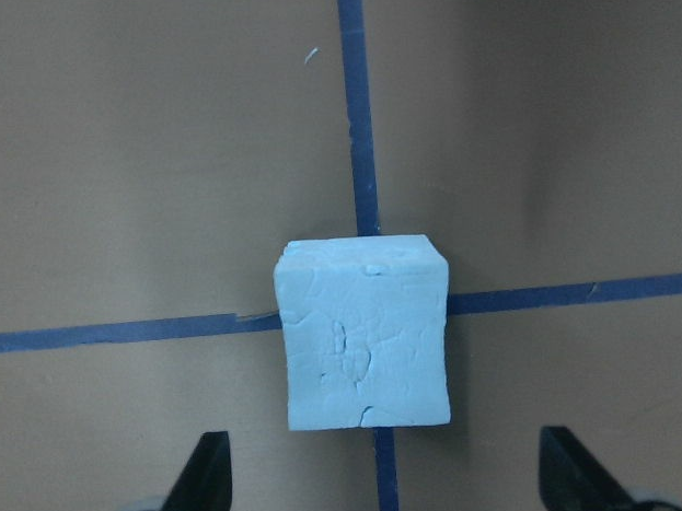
Q: What depth does the camera see the point at (574,228) at?
A: ~0.225 metres
Q: Can you tell if the point at (484,182) is closer to the camera than the point at (660,497)? Reply YES or NO.
A: YES
Q: I want to know how far the point at (619,189) is from the camera.
A: ~0.221 metres
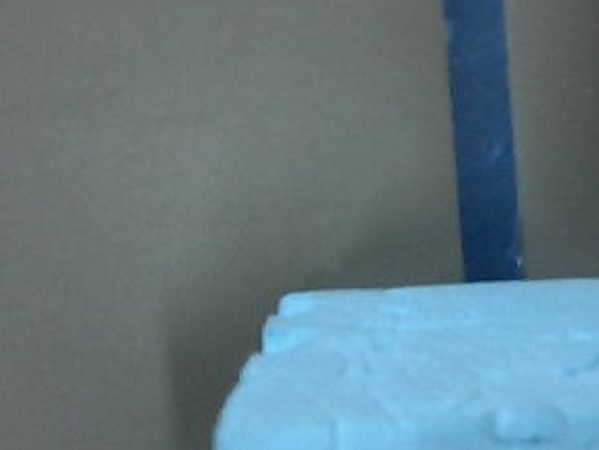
Q: What depth does the camera see the point at (422,127) at?
A: ~0.155 metres
Q: I want to know how far the point at (503,146) is from the camera.
A: ~0.154 metres
